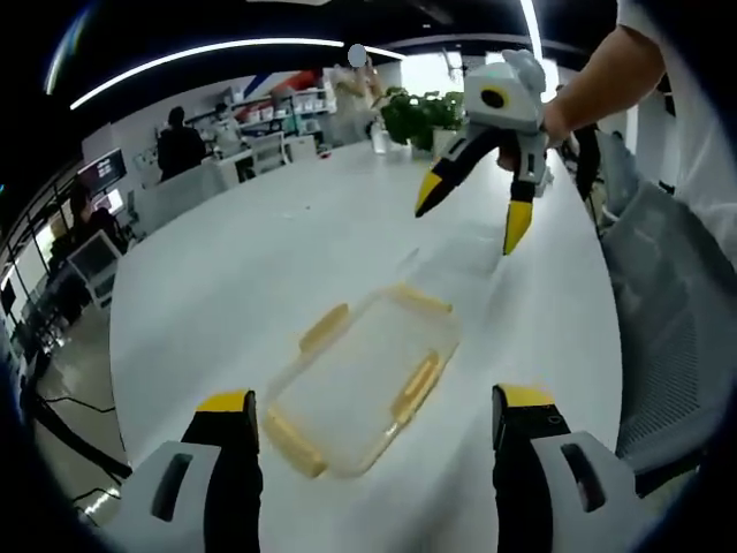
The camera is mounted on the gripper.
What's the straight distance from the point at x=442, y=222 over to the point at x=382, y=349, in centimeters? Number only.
26.7

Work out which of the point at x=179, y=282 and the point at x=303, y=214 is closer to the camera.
point at x=179, y=282

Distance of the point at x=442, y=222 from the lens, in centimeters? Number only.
40.2

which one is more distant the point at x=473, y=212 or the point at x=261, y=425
point at x=473, y=212

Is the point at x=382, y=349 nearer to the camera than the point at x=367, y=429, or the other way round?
point at x=367, y=429

